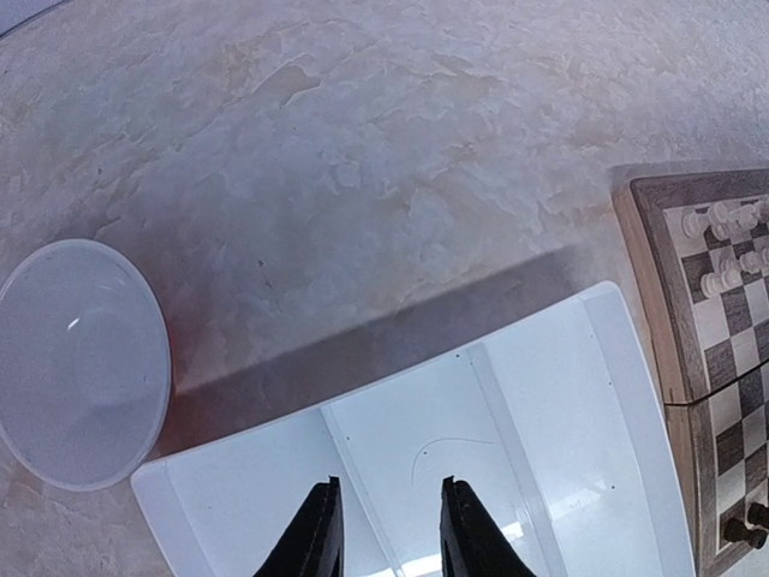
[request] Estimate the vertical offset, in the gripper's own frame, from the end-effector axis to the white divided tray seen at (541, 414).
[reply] The TCP, moving up or down in the end effector's frame to center on the white divided tray seen at (541, 414), needs to go 74 mm down.
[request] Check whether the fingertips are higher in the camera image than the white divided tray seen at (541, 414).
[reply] No.
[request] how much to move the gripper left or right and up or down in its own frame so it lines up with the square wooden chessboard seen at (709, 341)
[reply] It's 204 mm right and 37 mm down in the gripper's frame.
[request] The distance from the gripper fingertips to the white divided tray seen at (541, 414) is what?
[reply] My estimate: 155 mm.
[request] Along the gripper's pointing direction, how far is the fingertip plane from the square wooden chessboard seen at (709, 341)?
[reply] Roughly 113 mm.
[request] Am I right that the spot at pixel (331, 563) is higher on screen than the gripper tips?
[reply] No.
